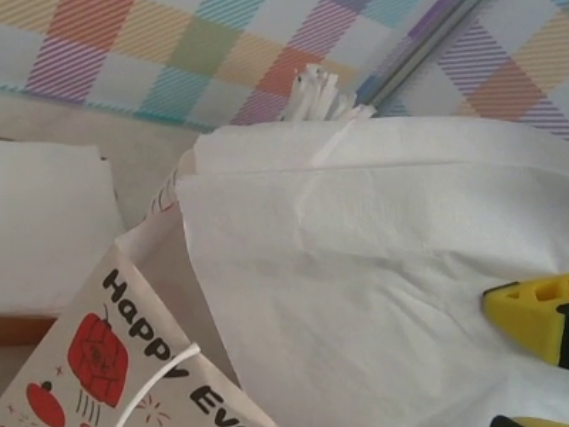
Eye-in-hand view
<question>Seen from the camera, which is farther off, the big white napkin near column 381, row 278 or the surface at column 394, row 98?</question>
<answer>surface at column 394, row 98</answer>
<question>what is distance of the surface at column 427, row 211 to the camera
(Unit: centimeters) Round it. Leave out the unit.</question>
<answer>25</answer>
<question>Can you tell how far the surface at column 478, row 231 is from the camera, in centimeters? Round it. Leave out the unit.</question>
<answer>25</answer>
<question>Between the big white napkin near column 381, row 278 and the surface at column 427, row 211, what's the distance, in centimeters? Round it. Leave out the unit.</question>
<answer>4</answer>
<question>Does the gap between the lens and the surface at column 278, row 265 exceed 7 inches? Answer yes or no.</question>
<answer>yes</answer>
